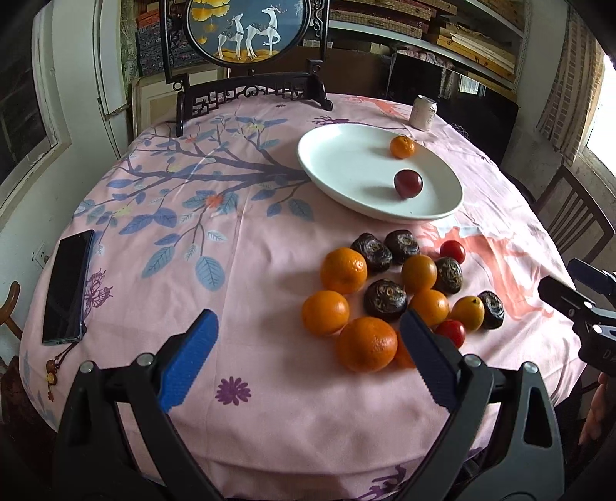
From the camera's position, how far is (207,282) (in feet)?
0.670

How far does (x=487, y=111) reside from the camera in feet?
3.283

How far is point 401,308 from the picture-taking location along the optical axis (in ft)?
0.603

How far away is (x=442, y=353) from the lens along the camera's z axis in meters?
0.071

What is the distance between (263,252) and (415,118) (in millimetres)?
545

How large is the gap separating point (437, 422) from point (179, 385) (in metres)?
0.182

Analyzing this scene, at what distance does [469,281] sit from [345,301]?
0.532 ft

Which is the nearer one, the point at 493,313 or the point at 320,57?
the point at 493,313

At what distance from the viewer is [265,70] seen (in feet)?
3.237

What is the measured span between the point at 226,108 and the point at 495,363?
27.45 inches

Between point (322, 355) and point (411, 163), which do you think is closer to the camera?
point (322, 355)

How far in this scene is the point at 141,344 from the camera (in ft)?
0.507

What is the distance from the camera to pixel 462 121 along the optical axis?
1.070m

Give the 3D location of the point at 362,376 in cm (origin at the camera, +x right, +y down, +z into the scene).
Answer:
(4.2, 10.1, 15.8)

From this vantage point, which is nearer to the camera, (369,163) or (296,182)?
(296,182)

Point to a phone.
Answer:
(67, 287)

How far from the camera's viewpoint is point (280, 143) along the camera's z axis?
1.249 ft

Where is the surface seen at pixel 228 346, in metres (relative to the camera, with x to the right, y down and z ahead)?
(-0.063, 0.081, 0.168)
